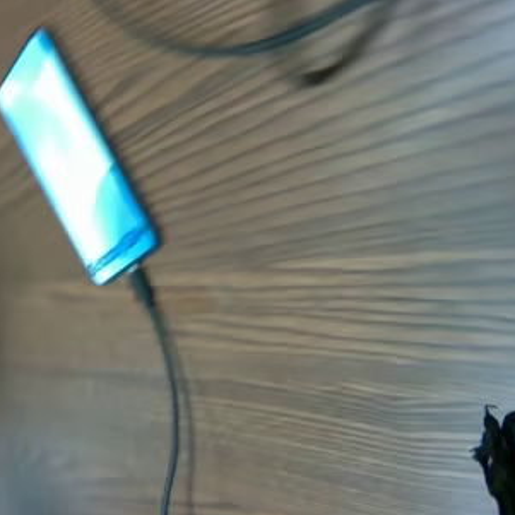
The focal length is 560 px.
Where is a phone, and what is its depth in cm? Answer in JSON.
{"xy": [40, 101], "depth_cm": 36.1}
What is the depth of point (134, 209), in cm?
33.5
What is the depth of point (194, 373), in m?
0.357
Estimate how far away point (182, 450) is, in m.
0.387
